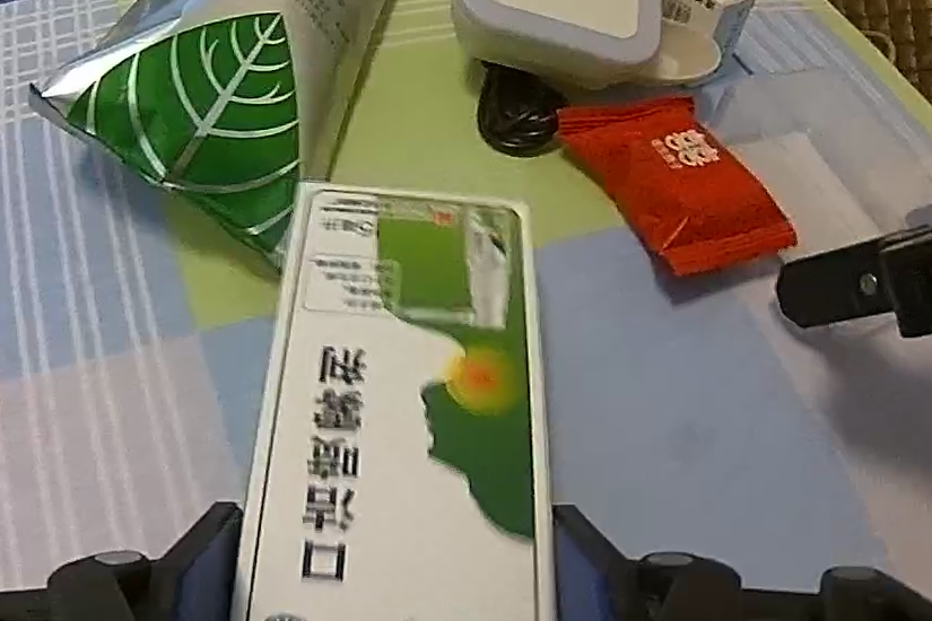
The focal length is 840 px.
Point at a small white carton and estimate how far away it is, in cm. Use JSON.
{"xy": [393, 584], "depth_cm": 13.4}
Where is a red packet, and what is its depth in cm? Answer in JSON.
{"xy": [682, 191], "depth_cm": 22.2}
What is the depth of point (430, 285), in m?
0.174
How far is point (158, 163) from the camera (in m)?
0.204
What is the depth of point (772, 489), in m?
0.195
